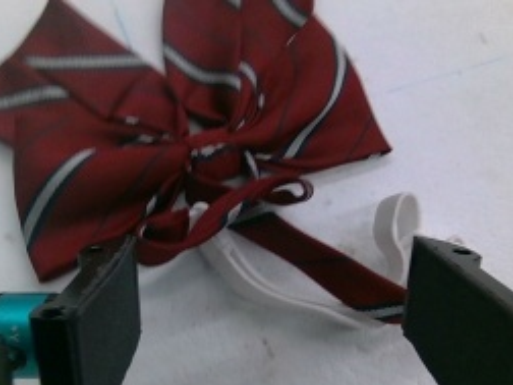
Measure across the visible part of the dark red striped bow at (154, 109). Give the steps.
True span ≈ 12.0 cm
Edge pixels: (15, 171), (328, 33)
Span in pixels = √((328 − 15)² + (171 − 33)²) = 342 px
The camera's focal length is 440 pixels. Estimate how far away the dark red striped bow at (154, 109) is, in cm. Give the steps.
Distance = focal length × true span ÷ span in pixels = 440 × 12.0 ÷ 342 = 15.4 cm
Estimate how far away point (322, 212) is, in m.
0.157
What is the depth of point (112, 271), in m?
0.086
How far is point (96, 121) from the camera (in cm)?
15.4
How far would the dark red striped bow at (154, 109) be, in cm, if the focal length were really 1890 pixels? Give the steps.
Distance = focal length × true span ÷ span in pixels = 1890 × 12.0 ÷ 342 = 66.3 cm
